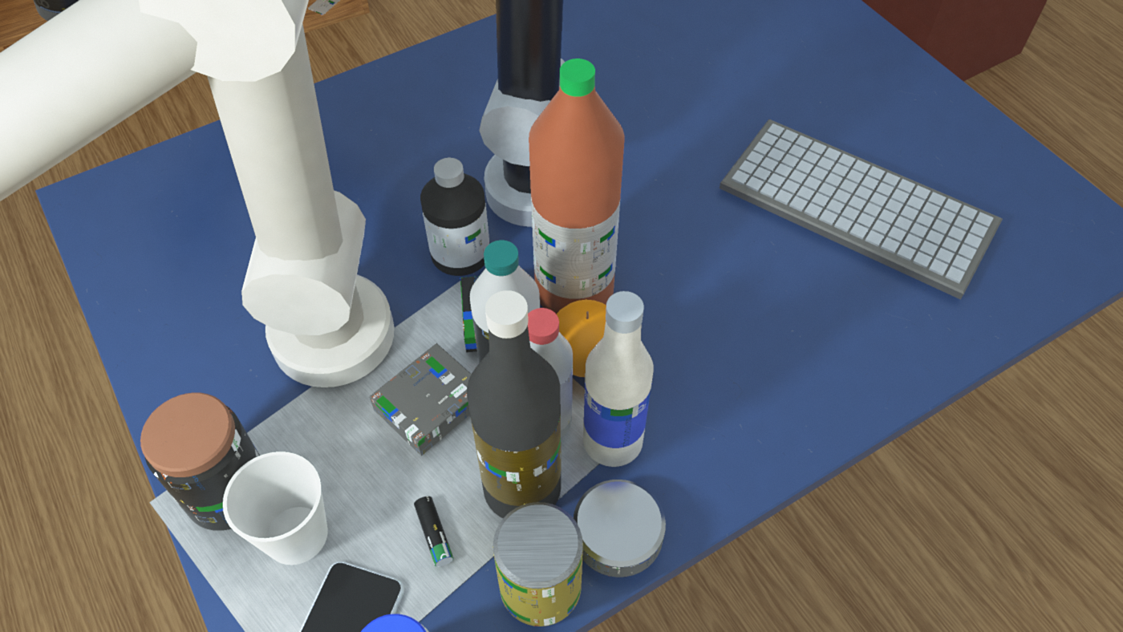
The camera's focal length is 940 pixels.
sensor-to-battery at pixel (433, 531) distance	87.3 cm
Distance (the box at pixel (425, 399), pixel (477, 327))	10.8 cm
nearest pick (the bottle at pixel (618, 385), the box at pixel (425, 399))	The bottle
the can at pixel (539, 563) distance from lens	76.3 cm
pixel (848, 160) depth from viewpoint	114.4 cm
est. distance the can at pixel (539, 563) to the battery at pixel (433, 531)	14.9 cm
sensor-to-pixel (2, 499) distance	175.8 cm
